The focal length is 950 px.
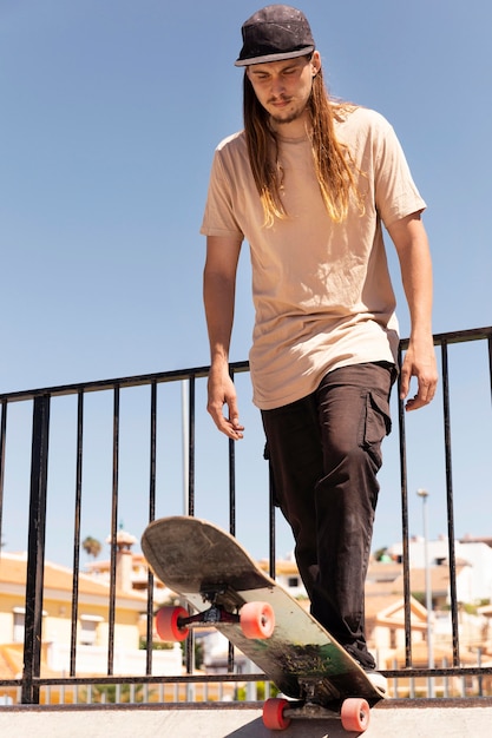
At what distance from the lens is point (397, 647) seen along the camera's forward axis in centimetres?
6906

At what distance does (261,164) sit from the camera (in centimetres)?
292

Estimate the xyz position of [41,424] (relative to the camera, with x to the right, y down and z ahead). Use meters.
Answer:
(-0.89, 0.25, 4.14)

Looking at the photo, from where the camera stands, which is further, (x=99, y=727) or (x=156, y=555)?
(x=99, y=727)

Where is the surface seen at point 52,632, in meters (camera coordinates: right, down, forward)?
(-9.93, 13.53, 48.62)

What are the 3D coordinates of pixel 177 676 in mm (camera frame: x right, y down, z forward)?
(-253, 1135, 3500)

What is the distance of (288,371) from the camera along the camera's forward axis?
2.80m

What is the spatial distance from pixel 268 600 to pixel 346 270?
1.02 m

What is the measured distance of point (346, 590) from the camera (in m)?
2.46

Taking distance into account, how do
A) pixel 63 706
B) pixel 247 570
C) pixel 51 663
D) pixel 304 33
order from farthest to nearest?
pixel 51 663
pixel 63 706
pixel 304 33
pixel 247 570

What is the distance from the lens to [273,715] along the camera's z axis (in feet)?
8.52

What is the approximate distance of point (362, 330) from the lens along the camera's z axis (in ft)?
9.05

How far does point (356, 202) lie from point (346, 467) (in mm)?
841

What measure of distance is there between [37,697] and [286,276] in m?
2.11

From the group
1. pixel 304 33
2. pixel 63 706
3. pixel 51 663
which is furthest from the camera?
pixel 51 663

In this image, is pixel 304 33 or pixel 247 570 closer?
pixel 247 570

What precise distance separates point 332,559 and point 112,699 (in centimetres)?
3645

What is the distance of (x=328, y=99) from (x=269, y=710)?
71.4 inches

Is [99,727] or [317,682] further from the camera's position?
[99,727]

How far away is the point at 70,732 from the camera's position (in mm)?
3139

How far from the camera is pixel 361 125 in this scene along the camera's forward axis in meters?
2.91

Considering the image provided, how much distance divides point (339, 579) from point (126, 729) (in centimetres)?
105

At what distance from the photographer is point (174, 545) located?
2.40 m
